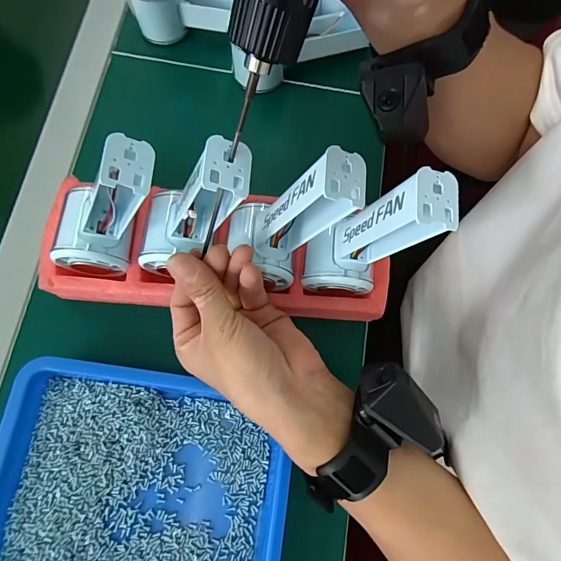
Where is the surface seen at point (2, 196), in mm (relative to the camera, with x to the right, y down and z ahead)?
(-737, -224, 1023)

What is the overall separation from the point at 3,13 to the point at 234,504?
1095mm

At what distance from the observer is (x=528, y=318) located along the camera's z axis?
0.756ft

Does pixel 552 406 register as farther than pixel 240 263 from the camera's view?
No

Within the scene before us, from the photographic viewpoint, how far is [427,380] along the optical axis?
342mm

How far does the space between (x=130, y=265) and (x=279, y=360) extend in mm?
148

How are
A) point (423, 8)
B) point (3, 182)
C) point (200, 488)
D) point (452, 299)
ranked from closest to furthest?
point (423, 8)
point (200, 488)
point (452, 299)
point (3, 182)

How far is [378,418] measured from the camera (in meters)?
0.242

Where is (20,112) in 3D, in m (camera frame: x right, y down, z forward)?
(-0.667, -0.431, 0.987)

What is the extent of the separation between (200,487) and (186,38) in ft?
1.432

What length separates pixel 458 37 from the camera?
0.670ft

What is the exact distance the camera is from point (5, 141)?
100.1 cm

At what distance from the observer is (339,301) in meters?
0.310

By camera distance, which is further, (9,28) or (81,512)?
(9,28)

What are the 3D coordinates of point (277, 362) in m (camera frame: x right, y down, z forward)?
(-0.002, 0.052, 0.243)

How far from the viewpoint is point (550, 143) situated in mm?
257

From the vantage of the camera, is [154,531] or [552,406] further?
[154,531]

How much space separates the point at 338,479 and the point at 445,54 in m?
0.257

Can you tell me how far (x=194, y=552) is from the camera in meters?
0.291

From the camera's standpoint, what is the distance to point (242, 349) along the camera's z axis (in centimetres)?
23.6

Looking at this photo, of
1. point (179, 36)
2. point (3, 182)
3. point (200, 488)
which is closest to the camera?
point (200, 488)

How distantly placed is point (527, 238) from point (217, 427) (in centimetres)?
26.8

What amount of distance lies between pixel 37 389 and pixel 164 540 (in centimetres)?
15.4
